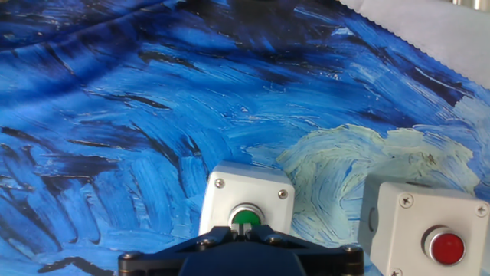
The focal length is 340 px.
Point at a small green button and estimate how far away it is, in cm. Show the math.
Pixel: (246, 217)
Opposite edges: (234, 216), (259, 218)
Size in pixels = sqrt((259 - 234)^2 + (218 - 216)^2) = 25 px
Real size: about 2.0 cm
Depth = focal length * real size / size in pixels = 340 * 2.0 / 25 = 27.2 cm
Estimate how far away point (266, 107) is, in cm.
34.9
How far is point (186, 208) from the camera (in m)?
0.358
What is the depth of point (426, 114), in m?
0.347
